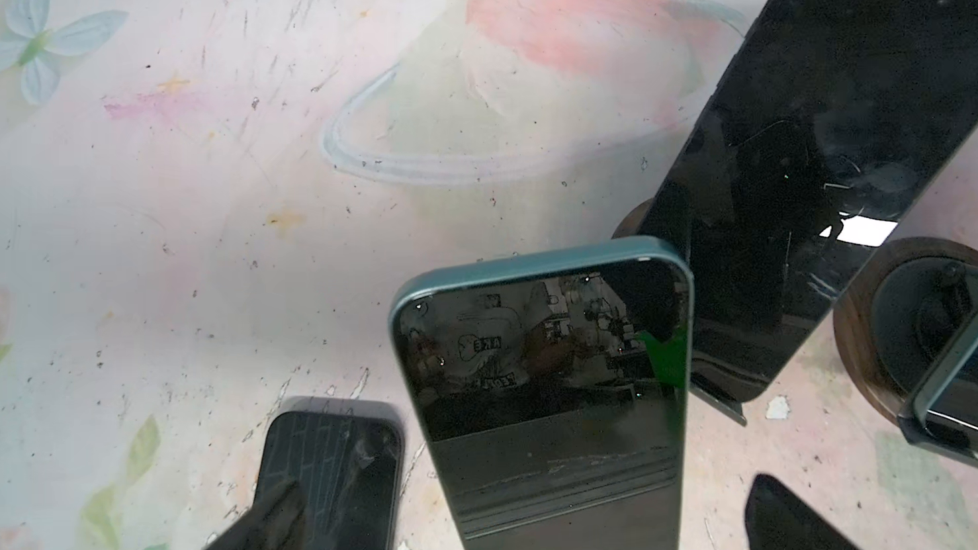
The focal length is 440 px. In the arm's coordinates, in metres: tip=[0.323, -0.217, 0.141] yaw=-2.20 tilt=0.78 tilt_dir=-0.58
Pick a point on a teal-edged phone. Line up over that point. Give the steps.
Teal-edged phone: pixel (542, 347)
Where the gripper would land: (524, 473)
Error right in the picture ≈ 0.005 m
Error up in the picture ≈ 0.029 m
Picture right, in the arm's axes = (cos(yaw), sin(yaw)) = (cos(-2.20), sin(-2.20)) = (-0.589, -0.808)
Picture up, in the arm's axes = (-sin(yaw), cos(yaw)) = (0.808, -0.589)
Move = error right · picture right + error up · picture up = 0.005 · (-0.589, -0.808) + 0.029 · (0.808, -0.589) = (0.020, -0.021) m
New position = tip + move = (0.323, -0.217) + (0.020, -0.021) = (0.343, -0.238) m
Length of the move = √(0.020² + (-0.021)²) = 0.029 m
Lined up to begin with (within 0.02 m)? 0.029 ≥ 0.02, so no
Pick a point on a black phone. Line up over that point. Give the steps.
Black phone: pixel (886, 46)
Where the gripper would land: (524, 473)
Error right in the picture ≈ 0.114 m
Error up in the picture ≈ 0.112 m
Picture right, in the arm's axes = (cos(yaw), sin(yaw)) = (cos(-2.20), sin(-2.20)) = (-0.589, -0.808)
Picture up, in the arm's axes = (-sin(yaw), cos(yaw)) = (0.808, -0.589)
Move = error right · picture right + error up · picture up = 0.114 · (-0.589, -0.808) + 0.112 · (0.808, -0.589) = (0.023, -0.158) m
New position = tip + move = (0.323, -0.217) + (0.023, -0.158) = (0.346, -0.375) m
Length of the move = √(0.023² + (-0.158)²) = 0.160 m
Lined up to begin with (within 0.02 m)? 0.160 ≥ 0.02, so no
